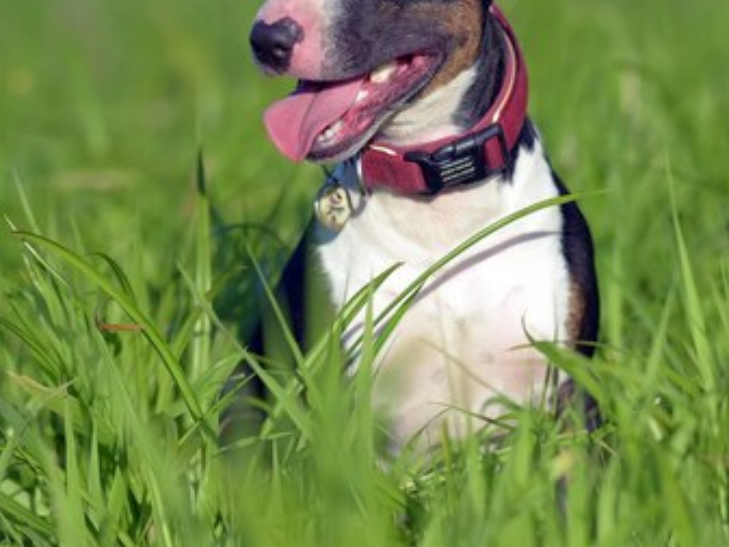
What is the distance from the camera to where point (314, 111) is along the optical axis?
295 centimetres

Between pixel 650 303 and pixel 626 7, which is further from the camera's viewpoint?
pixel 626 7

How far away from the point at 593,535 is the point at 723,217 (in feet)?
5.91

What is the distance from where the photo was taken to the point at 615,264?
10.8 ft

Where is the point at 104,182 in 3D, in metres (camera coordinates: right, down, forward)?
(-0.75, -0.26, 4.61)

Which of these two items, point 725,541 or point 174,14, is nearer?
point 725,541

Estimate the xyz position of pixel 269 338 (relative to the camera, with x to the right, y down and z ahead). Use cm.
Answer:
(-19, 13, 321)

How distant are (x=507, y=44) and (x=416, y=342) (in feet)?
2.05

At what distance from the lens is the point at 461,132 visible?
307 cm

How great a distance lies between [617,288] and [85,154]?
9.22 feet

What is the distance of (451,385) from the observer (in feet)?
10.3

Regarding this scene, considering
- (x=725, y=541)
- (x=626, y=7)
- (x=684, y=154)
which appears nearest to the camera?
(x=725, y=541)

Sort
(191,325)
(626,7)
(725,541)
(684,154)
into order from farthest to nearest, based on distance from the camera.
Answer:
1. (626,7)
2. (684,154)
3. (191,325)
4. (725,541)

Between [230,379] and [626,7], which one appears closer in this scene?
[230,379]

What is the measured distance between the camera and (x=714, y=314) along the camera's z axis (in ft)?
11.1

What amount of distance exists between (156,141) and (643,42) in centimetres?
191

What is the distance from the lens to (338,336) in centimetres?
261

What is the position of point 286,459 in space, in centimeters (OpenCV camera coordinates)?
(-13, 32, 272)

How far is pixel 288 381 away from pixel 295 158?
0.40 metres

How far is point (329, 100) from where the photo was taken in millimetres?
2952

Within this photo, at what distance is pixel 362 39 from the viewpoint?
2891mm

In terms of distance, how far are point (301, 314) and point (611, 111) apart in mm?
1544

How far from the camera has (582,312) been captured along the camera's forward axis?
3.13m
